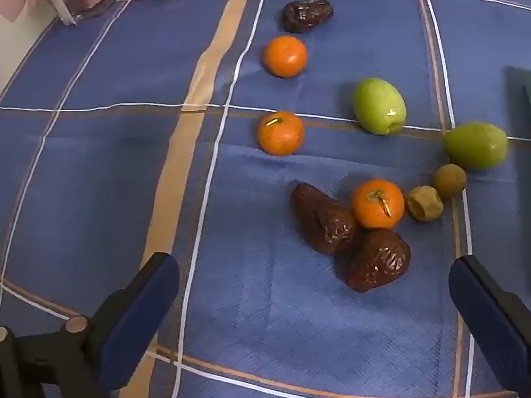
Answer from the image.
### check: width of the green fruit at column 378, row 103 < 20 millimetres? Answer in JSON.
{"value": false}

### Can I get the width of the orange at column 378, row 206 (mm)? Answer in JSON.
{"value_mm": 35}

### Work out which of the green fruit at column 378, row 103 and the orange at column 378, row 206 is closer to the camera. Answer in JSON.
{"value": "orange"}

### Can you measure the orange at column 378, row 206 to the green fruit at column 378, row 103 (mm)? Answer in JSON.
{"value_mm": 80}

